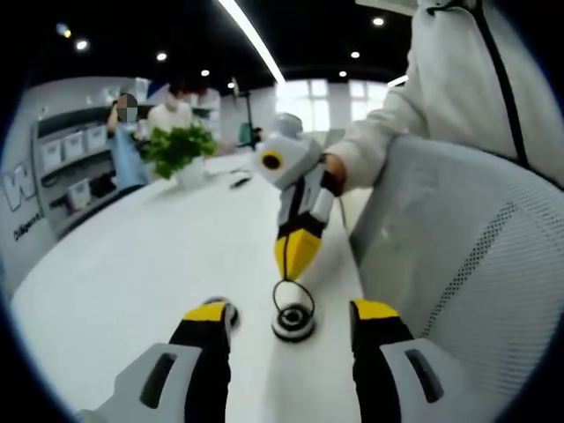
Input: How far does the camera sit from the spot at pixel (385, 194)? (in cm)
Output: Around 26.4 cm
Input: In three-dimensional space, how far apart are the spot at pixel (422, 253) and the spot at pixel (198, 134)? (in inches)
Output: Around 33.3 in
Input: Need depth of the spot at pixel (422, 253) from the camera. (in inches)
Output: Around 6.5 in
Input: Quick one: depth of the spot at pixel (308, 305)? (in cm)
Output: Around 19.7 cm
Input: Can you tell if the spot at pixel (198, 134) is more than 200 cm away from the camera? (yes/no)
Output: No
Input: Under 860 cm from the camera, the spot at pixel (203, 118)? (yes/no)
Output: Yes
